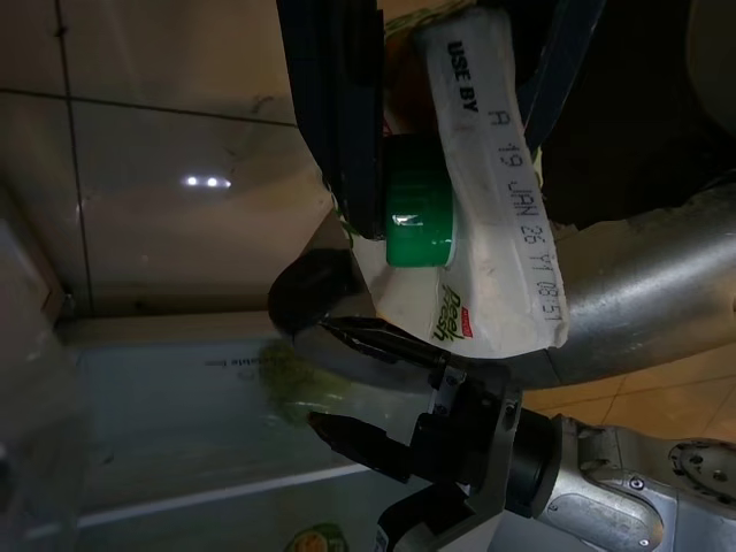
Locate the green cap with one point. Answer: (416, 219)
